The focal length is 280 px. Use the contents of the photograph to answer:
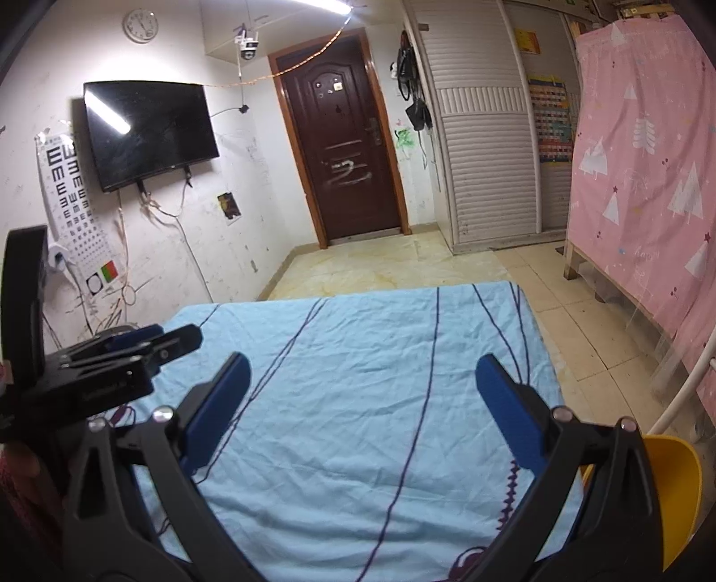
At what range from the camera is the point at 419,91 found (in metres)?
1.523

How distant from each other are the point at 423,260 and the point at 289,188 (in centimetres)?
143.4

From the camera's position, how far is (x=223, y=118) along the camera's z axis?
1628 millimetres

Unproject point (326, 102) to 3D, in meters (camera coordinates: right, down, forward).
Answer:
(-0.329, -1.629, 2.108)

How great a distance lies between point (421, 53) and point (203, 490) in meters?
2.097

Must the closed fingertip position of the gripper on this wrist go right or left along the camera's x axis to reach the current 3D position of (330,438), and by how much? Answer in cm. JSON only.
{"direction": "left", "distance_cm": 2.7}

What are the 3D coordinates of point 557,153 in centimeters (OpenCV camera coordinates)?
(150.0, -98.7, 155.3)

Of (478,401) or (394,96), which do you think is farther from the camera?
(394,96)

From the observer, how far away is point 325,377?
26.0cm

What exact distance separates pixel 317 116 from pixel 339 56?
0.640 metres

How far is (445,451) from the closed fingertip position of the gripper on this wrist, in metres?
0.108

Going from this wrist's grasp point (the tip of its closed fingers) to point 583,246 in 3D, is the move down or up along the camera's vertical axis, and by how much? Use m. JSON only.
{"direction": "up", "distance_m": 0.232}

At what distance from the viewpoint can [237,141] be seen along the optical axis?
185.0cm

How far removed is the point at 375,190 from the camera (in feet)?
8.162

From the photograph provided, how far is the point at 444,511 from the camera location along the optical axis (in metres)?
0.124

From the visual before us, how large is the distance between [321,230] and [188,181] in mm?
1491

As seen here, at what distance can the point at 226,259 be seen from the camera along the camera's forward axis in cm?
164.5

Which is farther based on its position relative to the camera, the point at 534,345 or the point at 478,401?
the point at 534,345

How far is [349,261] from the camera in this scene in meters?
2.345

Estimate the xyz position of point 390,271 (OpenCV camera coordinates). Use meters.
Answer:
(0.206, -0.080, 2.044)

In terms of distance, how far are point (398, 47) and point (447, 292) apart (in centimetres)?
246.6

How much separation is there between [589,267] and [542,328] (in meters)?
0.560

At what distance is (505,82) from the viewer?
1.333 metres

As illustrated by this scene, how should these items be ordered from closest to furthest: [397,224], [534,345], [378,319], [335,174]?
1. [534,345]
2. [378,319]
3. [335,174]
4. [397,224]

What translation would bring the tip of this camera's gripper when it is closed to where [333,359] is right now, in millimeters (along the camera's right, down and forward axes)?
(-32, 44, 150)

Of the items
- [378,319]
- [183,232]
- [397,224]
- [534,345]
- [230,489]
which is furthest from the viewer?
[397,224]

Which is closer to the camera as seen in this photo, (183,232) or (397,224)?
(183,232)
